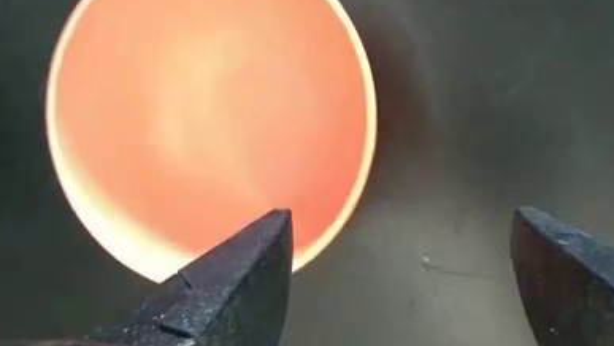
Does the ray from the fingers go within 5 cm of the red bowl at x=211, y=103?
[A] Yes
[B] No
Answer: B
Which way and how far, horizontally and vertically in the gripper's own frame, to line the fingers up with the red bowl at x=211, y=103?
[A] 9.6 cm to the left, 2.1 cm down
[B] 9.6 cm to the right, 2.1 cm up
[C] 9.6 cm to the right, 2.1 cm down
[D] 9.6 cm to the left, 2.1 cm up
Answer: A
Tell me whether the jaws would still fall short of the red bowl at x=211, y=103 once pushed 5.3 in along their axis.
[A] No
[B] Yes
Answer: B
